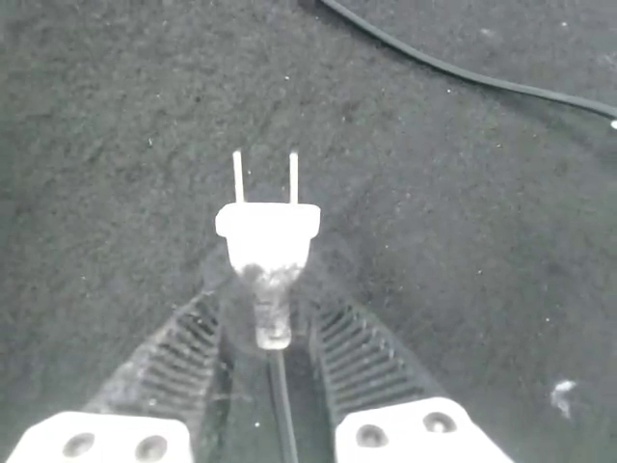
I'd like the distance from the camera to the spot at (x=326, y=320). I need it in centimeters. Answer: approx. 10.5 cm
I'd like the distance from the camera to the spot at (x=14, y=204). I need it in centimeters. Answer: approx. 14.8 cm
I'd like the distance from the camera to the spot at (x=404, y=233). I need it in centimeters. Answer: approx. 16.3 cm
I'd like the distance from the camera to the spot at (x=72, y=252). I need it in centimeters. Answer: approx. 14.9 cm
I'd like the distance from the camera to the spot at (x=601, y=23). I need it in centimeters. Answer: approx. 18.0 cm
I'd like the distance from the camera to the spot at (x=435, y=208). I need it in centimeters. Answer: approx. 16.5 cm
